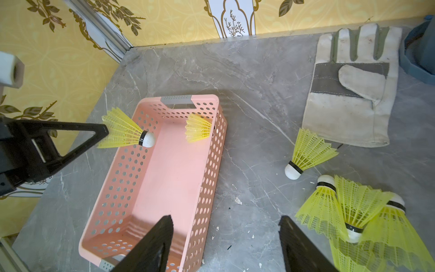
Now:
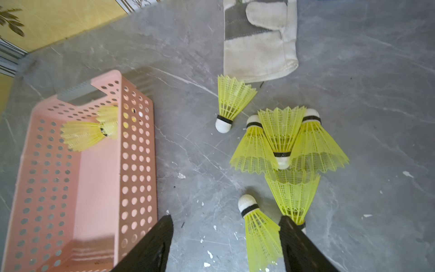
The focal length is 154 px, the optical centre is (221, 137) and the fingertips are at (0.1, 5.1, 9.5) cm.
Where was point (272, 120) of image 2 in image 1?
[347, 189]
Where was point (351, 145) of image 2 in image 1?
out of view
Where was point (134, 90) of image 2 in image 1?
[220, 113]
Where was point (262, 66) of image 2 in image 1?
[346, 129]
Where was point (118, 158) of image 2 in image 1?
[201, 170]
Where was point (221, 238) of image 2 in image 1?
out of view
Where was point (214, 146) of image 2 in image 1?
[276, 187]
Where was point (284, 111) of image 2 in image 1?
[363, 187]
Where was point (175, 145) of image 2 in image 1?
[239, 170]
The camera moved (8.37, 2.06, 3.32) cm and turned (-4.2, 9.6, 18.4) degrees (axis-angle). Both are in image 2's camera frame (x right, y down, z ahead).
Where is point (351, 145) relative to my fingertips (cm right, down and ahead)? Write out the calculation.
Match in image 1: out of view, so can't triangulate
Estimated depth ≈ 21.2 cm
Right of the camera = (x − centre x) × depth / focal length = (351 − 221) × 21.2 / 154 = 17.9 cm
Down from the camera = (y − centre y) × depth / focal length = (145 − 137) × 21.2 / 154 = 1.1 cm
From the fingertips = (right, down, depth) − fingertips = (17.9, 1.1, 21.2) − (0.1, 5.1, 9.5) = (17.8, -4.0, 11.7) cm
Between the fingers? no
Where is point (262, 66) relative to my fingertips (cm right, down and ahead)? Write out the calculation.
Match in image 1: (346, 129)
Lens distortion: small
Without the rotation = (346, 129) rotated by (4.2, -9.6, -18.4) degrees = (300, 88)
Disparity in x = 300 − 262 = 38 px
Pixels from centre = 300 − 221 = 79 px
Depth = (focal length × move right − pixels from centre × move ahead) / disparity = (154 × 8.37 − 79 × 3.32) / 38 = (1288.98 − 262.28) / 38 = 1026.7 / 38 = 27.0 cm
Right of the camera ≈ 7.2 cm
Down from the camera ≈ -11.7 cm
From the fingertips = (right, down, depth) − fingertips = (7.2, -11.7, 27.0) − (0.1, 5.1, 9.5) = (7.1, -16.8, 17.5) cm
Between the fingers? no
